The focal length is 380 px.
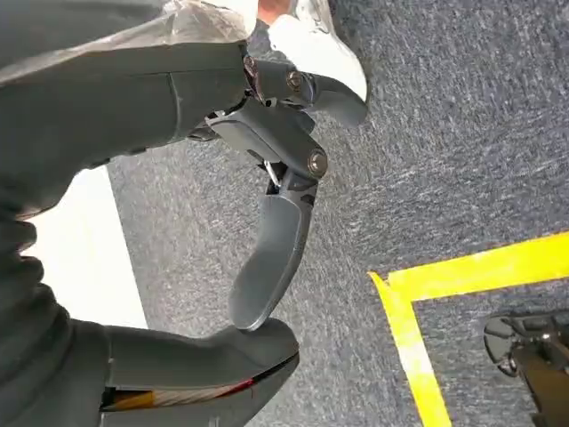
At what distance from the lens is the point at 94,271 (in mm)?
1490

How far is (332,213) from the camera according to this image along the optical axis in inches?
30.34

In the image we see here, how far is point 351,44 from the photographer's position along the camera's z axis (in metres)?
0.68

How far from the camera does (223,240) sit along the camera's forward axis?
1.07m

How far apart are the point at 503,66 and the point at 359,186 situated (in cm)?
30.0

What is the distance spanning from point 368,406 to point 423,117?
58.2 cm

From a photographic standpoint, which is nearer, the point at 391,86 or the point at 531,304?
the point at 531,304

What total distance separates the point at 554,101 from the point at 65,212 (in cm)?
153.4

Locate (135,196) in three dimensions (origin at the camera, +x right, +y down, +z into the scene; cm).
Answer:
(-53.5, -6.2, 139.3)

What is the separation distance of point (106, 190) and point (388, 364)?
129.9 centimetres

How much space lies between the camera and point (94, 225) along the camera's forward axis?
1514 mm

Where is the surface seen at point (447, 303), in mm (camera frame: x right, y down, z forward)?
(272, 151, 622)

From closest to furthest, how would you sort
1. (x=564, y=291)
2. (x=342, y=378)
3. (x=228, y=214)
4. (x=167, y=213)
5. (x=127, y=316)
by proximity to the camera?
(x=564, y=291)
(x=342, y=378)
(x=228, y=214)
(x=167, y=213)
(x=127, y=316)

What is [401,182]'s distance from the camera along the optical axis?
64.9 cm

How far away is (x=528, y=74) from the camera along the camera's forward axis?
49.2cm

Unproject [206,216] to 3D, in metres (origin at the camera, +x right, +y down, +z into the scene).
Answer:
(-0.223, 0.009, 1.110)

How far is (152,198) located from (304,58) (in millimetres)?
827

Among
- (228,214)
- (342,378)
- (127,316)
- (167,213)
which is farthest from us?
(127,316)

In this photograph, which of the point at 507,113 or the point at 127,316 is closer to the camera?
the point at 507,113

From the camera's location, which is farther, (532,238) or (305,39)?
(305,39)

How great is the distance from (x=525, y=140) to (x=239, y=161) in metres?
0.65

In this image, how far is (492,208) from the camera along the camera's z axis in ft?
1.80

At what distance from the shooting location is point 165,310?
1364mm
